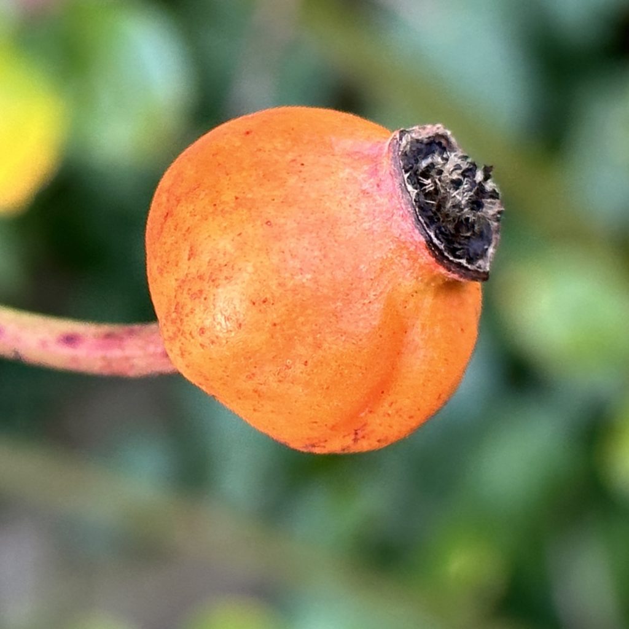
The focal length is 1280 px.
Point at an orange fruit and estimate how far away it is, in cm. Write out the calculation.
Location: (322, 273)
Opposite edges: (153, 200), (475, 338)
Span in the image = √((475 - 153)² + (338 - 200)²) = 350 px
Physical span ≈ 1.9 cm
Distance = focal length · physical span / span in the image = 1280 · 1.9 / 350 = 6.9 cm
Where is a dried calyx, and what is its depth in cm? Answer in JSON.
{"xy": [449, 200], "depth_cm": 7.1}
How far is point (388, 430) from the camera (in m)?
0.071
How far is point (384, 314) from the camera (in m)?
0.067
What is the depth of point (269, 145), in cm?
6.8
